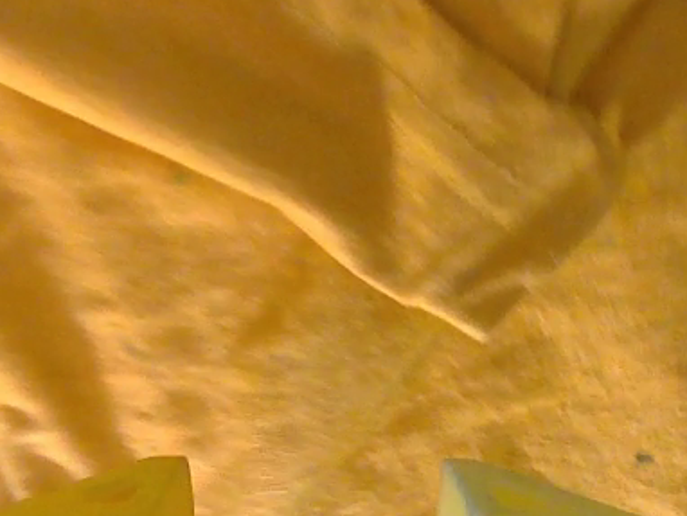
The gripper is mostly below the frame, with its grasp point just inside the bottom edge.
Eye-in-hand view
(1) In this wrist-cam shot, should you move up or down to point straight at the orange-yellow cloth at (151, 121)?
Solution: up
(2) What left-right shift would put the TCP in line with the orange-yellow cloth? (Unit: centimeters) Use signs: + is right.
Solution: -3.1
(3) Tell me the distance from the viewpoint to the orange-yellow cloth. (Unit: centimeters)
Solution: 13.4
